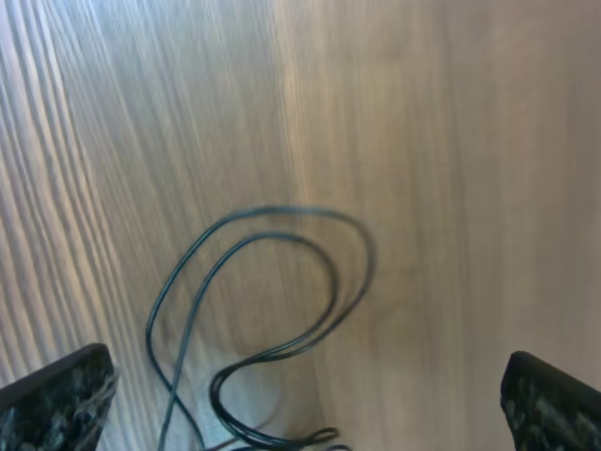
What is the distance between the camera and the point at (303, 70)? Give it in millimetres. 269 mm
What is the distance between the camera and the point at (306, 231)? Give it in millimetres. 294 mm
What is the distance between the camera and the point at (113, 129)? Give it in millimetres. 236 mm
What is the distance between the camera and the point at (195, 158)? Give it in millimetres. 256 mm
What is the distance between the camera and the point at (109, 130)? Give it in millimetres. 235 mm
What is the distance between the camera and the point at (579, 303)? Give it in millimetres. 436 mm
